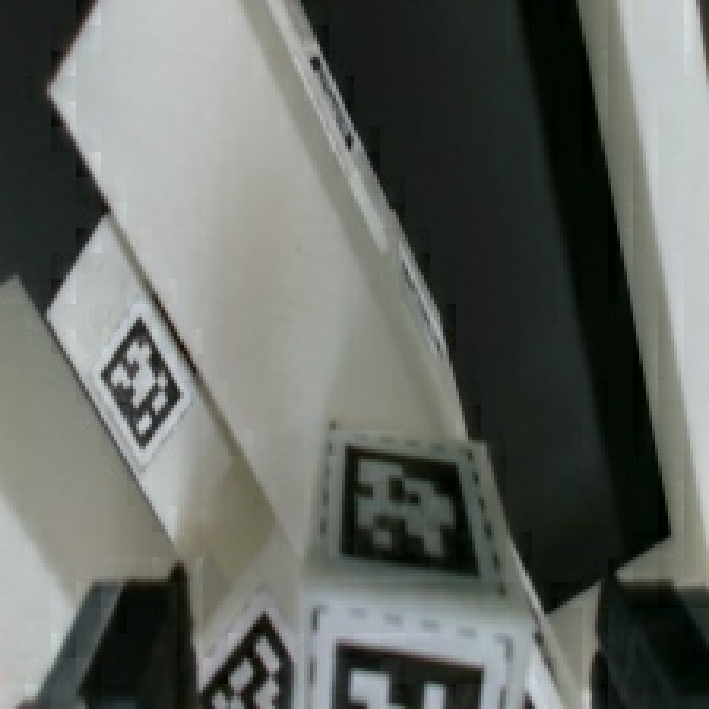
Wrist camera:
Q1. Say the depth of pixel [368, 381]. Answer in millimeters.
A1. 91

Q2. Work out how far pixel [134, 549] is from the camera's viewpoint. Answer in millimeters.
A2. 119

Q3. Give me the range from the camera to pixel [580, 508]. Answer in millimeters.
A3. 203

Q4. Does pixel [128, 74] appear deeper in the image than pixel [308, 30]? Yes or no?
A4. No

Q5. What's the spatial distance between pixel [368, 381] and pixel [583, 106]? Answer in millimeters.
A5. 127

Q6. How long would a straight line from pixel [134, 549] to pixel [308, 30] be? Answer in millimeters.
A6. 109

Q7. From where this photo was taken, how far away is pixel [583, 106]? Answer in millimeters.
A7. 177

